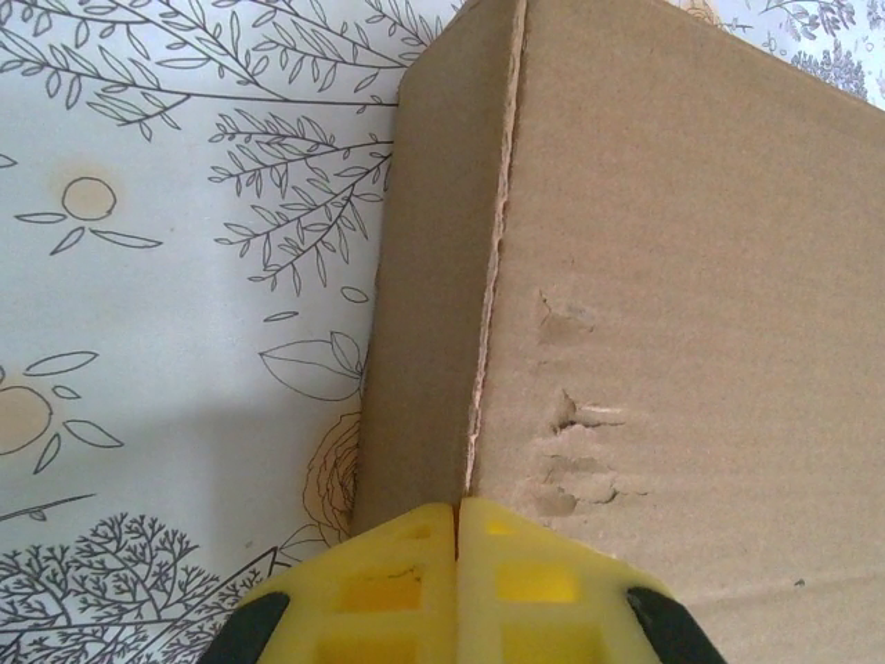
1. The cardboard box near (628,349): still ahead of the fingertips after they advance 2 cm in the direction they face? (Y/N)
Y.
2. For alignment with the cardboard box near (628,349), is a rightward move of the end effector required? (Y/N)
Y.
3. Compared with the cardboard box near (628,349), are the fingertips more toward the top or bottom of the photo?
Bottom.
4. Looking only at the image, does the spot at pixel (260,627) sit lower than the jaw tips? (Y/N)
Y.
